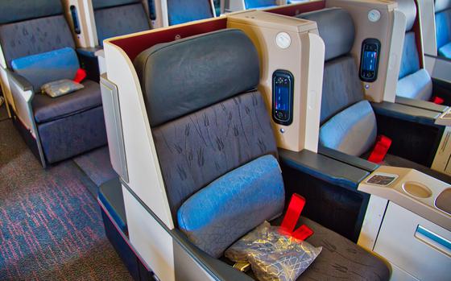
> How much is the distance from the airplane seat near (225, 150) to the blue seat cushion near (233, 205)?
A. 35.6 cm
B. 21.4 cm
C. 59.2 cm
B.
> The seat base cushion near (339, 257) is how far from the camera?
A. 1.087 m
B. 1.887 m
B.
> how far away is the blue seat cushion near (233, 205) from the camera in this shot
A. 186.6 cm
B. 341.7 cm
A.
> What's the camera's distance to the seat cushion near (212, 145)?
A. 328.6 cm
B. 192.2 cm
B.
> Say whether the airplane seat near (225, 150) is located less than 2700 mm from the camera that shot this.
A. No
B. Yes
B.
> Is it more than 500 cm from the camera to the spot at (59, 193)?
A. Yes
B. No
B.
